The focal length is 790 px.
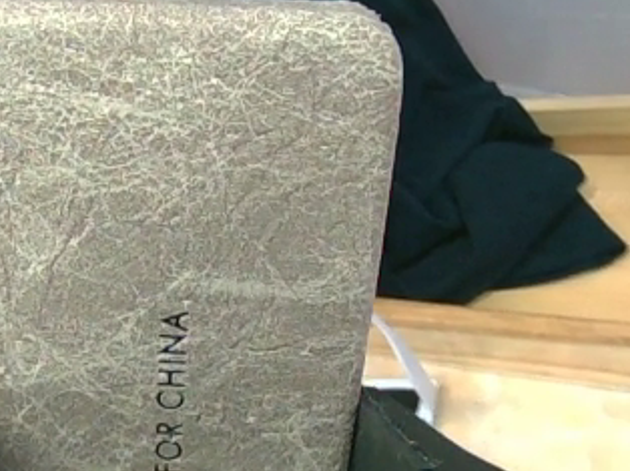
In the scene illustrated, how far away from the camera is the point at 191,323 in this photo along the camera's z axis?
11.9cm

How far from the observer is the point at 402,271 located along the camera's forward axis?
23.67 inches

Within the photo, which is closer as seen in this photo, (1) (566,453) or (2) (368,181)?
(2) (368,181)

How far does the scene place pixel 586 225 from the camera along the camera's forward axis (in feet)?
2.000

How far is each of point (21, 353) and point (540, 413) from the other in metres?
0.465

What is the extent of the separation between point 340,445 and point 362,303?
2.5cm

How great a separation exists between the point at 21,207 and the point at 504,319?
0.453 m

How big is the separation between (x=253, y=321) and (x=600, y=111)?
587 millimetres

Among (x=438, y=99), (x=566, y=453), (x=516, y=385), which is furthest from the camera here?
(x=438, y=99)

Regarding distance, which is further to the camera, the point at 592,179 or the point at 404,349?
the point at 592,179

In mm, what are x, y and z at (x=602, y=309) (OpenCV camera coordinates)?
(194, 52, 568)

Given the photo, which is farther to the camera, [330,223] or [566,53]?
[566,53]

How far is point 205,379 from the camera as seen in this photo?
0.401ft

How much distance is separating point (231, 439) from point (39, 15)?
0.233ft

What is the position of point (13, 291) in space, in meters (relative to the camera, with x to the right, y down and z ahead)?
(-0.046, 0.009, 0.115)

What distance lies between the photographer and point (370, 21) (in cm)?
11.2

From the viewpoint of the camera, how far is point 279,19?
110mm

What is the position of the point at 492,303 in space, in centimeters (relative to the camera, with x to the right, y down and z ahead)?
(12.7, 5.1, 59.8)

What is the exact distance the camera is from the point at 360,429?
129mm

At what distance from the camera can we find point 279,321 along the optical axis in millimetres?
121

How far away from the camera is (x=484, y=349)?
0.549 meters

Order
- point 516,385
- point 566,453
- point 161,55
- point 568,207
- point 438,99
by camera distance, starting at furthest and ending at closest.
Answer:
point 438,99 → point 568,207 → point 516,385 → point 566,453 → point 161,55

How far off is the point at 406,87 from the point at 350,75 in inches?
22.80
